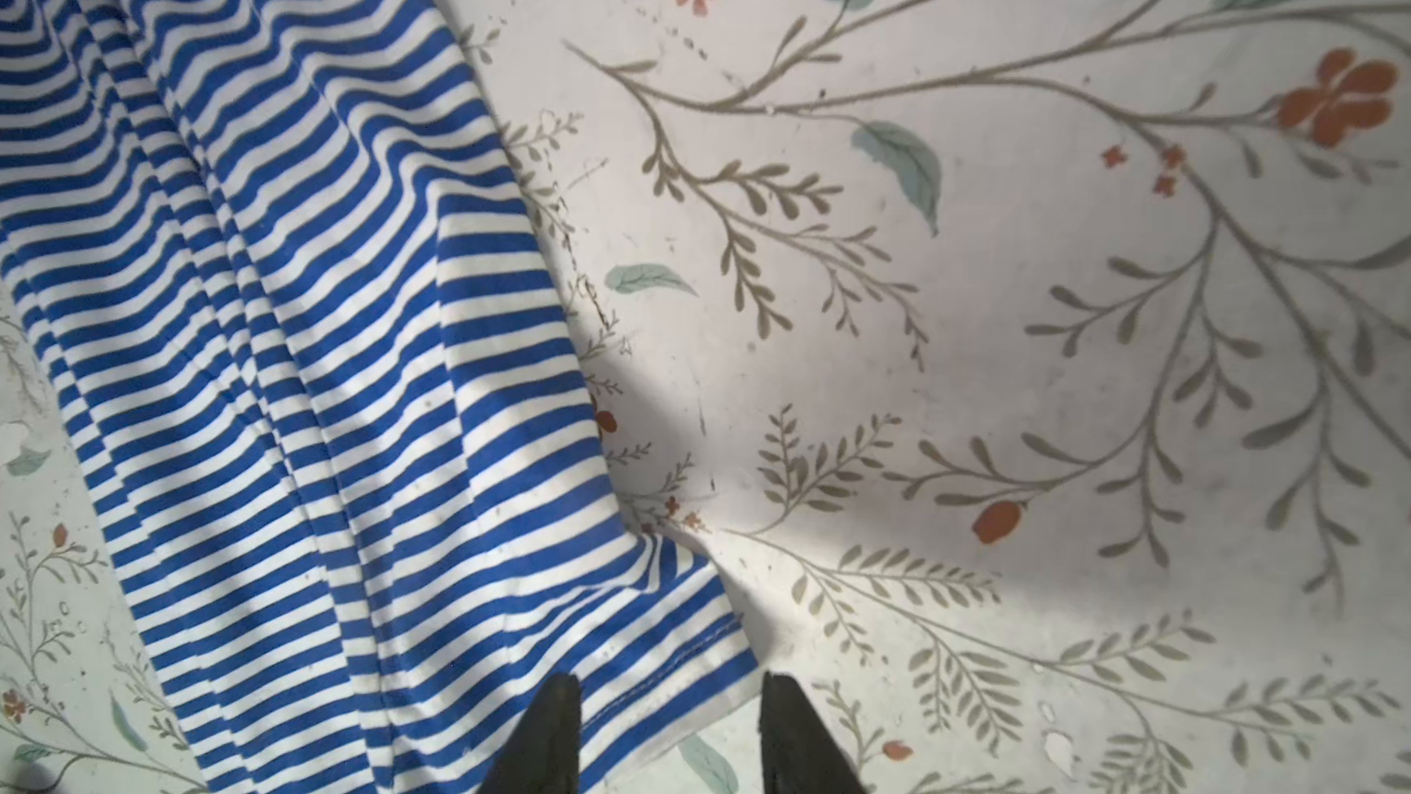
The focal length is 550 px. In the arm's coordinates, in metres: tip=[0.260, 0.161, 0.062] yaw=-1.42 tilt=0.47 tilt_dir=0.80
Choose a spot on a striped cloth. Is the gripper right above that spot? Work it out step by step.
Striped cloth: pixel (200, 99)
Going straight down, the gripper lands at: (730, 585)
Gap right in the image ≈ -0.158 m
Gap up in the image ≈ 0.125 m
Image right, in the arm's axes = (cos(yaw), sin(yaw)) = (cos(-1.42), sin(-1.42)) = (0.150, -0.989)
Image up, in the arm's axes = (-sin(yaw), cos(yaw)) = (0.989, 0.150)
Move = gap right × image right + gap up × image up = -0.158 × (0.150, -0.989) + 0.125 × (0.989, 0.150) = (0.100, 0.175) m
New position = tip + move = (0.260, 0.161) + (0.100, 0.175) = (0.360, 0.336) m
Length of the move = √(0.100² + 0.175²) = 0.202 m
Lined up (within 0.02 m)? 0.202 ≥ 0.02, so no
